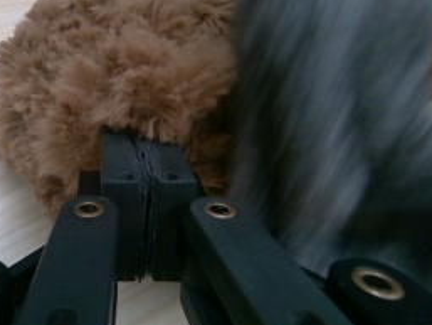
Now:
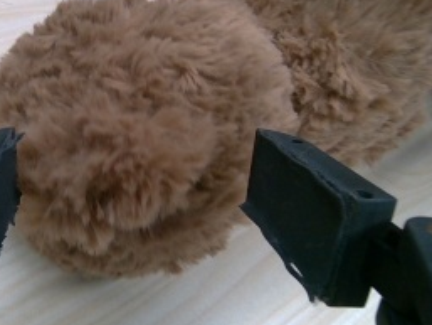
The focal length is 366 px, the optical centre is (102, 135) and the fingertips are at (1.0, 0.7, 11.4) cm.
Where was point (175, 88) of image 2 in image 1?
[197, 32]
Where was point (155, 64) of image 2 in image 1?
[177, 9]
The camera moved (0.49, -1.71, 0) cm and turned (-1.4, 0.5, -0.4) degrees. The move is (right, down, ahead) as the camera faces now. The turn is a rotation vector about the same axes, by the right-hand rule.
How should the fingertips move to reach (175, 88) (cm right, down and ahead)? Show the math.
Same point in image 1: (197, 32)
Lens distortion: small
Without the rotation = (197, 32) rotated by (1.4, -0.5, 0.4) degrees = (195, 23)
Parallax in y = 23 - 88 = -65 px
Pixels from centre = 23 - 135 = -112 px
Depth = (focal length * move down - pixels from centre * move ahead) / parallax = (366 * (-1.71) - (-112) * 0) / (-65) = (-625.86 - 0) / (-65) = -625.86 / (-65) = 9.6 cm
Right of the camera = (x - centre x) * depth / focal length = (175 - 102) * 9.6 / 366 = 1.9 cm
Down from the camera = (y - centre y) * depth / focal length = (88 - 135) * 9.6 / 366 = -1.2 cm
From the fingertips = (right, down, depth) - fingertips = (1.9, -1.2, 9.6) - (1.0, 0.7, 11.4) = (0.9, -1.9, -1.8) cm
Is that point where the fingertips would close? no
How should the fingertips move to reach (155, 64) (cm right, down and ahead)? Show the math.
Same point in image 1: (177, 9)
Lens distortion: small
Without the rotation = (177, 9) rotated by (1.4, -0.5, 0.4) degrees = (175, 0)
Parallax in y = 0 - 64 = -64 px
Pixels from centre = 0 - 135 = -135 px
Depth = (focal length * move down - pixels from centre * move ahead) / parallax = (366 * (-1.71) - (-135) * 0) / (-64) = (-625.86 - 0) / (-64) = -625.86 / (-64) = 9.8 cm
Right of the camera = (x - centre x) * depth / focal length = (155 - 102) * 9.8 / 366 = 1.4 cm
Down from the camera = (y - centre y) * depth / focal length = (64 - 135) * 9.8 / 366 = -1.9 cm
From the fingertips = (right, down, depth) - fingertips = (1.4, -1.9, 9.8) - (1.0, 0.7, 11.4) = (0.4, -2.6, -1.6) cm
Is that point where the fingertips would close? no
